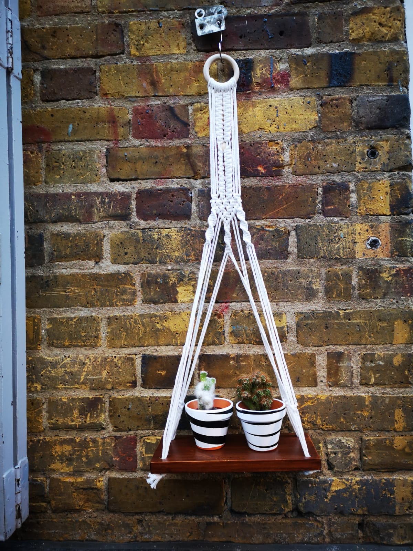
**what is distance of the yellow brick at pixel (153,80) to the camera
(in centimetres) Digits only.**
105.7

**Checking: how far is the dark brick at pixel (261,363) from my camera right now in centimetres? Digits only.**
104.9

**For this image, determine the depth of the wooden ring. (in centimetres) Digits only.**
101.2

